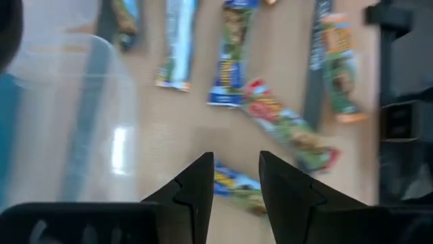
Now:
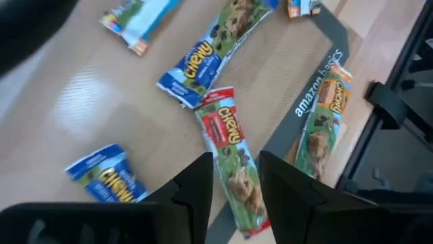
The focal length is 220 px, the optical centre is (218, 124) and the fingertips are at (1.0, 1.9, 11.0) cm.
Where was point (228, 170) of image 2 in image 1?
[283, 134]
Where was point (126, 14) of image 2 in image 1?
[170, 72]
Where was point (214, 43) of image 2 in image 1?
[229, 56]
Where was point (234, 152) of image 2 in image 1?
[282, 120]
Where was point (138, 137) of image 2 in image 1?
[215, 143]
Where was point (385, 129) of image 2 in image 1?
[400, 37]
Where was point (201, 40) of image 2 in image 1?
[219, 59]
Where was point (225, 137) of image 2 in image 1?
[271, 113]
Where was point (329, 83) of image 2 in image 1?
[327, 33]
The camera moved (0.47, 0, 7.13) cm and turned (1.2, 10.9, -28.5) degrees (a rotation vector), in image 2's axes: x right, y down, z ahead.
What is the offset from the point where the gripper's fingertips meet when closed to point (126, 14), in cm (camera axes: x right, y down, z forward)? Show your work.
Same point in image 1: (170, 72)
Lens distortion: small
Corrected for the turn = (170, 72) rotated by (-1.2, -10.9, 28.5) degrees = (158, 47)
Parallax in y = 47 - 14 = 33 px
Pixels from centre = 47 - 124 = -77 px
Depth = (focal length * move down - pixels from centre * move ahead) / parallax = (220 * 0 - (-77) * 7.13) / 33 = (0 - (-549.01)) / 33 = 549.01 / 33 = 16.6 cm
Right of the camera = (x - centre x) * depth / focal length = (126 - 218) * 16.6 / 220 = -6.9 cm
Down from the camera = (y - centre y) * depth / focal length = (14 - 124) * 16.6 / 220 = -8.3 cm
From the fingertips = (right, down, depth) - fingertips = (-6.9, -8.3, 16.6) - (1.0, 1.9, 11.0) = (-7.9, -10.2, 5.6) cm
Between the fingers? no
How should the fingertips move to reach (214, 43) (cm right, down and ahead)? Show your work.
Same point in image 1: (229, 56)
Lens distortion: small, but the point shifts too little to triangulate reliably
Depth ~ 18.9 cm
Right of the camera = (x - centre x) * depth / focal length = (214 - 218) * 18.9 / 220 = -0.3 cm
Down from the camera = (y - centre y) * depth / focal length = (43 - 124) * 18.9 / 220 = -7.0 cm
From the fingertips = (right, down, depth) - fingertips = (-0.3, -7.0, 18.9) - (1.0, 1.9, 11.0) = (-1.3, -8.9, 7.9) cm
Between the fingers? no
